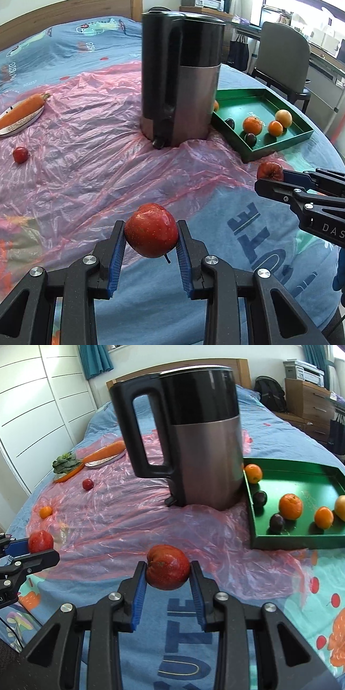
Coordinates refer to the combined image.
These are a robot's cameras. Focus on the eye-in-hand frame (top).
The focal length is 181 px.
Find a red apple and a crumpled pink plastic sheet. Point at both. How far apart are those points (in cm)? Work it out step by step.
Red apple: pixel (151, 234), depth ≈ 9.7 cm
Crumpled pink plastic sheet: pixel (89, 163), depth ≈ 29.9 cm
Offset across the image ≈ 11.9 cm
Depth offset = 29.9 - 9.7 = 20.2 cm
Total distance = sqrt(offset across the image^2 + depth offset^2) = sqrt(11.9^2 + 20.2^2) = 23.4 cm
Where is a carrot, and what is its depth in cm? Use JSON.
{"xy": [19, 113], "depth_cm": 38.3}
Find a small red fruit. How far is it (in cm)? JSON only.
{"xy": [20, 154], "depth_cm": 29.7}
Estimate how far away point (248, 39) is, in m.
1.273
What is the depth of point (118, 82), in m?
0.473
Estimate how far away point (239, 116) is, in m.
0.388
